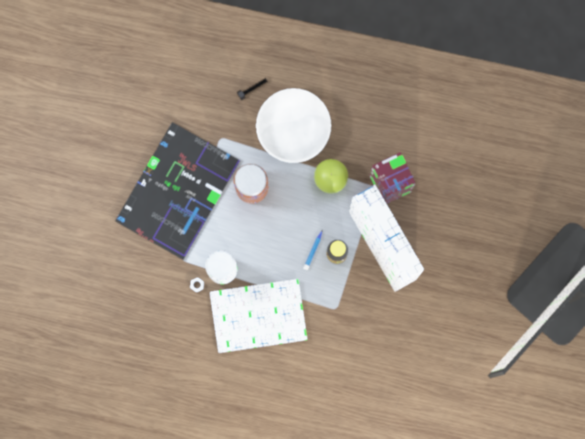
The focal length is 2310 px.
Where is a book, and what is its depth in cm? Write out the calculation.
Pixel: (258, 315)
Endpoints: (215, 322), (302, 309)
Apparent span = √((302 - 215)² + (322 - 309)²) = 88 px
True span ≈ 18.3 cm
Distance from the camera = focal length × true span / apparent span = 2310 × 18.3 / 88 = 480.4 cm
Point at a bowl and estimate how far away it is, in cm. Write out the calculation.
Pixel: (293, 125)
Endpoints: (267, 99), (319, 151)
Apparent span = √((319 - 267)² + (151 - 99)²) = 74 px
True span ≈ 15.3 cm
Distance from the camera = focal length × true span / apparent span = 2310 × 15.3 / 74 = 477.6 cm
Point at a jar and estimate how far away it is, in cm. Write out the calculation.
Pixel: (250, 183)
Endpoints: (234, 183), (268, 183)
Apparent span = 268 - 234 = 34 px
True span ≈ 6.9 cm
Distance from the camera = focal length × true span / apparent span = 2310 × 6.9 / 34 = 468.8 cm
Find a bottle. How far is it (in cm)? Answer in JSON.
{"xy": [337, 251], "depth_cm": 470.0}
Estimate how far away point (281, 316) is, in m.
4.813
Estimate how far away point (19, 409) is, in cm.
481.2
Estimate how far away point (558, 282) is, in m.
4.823
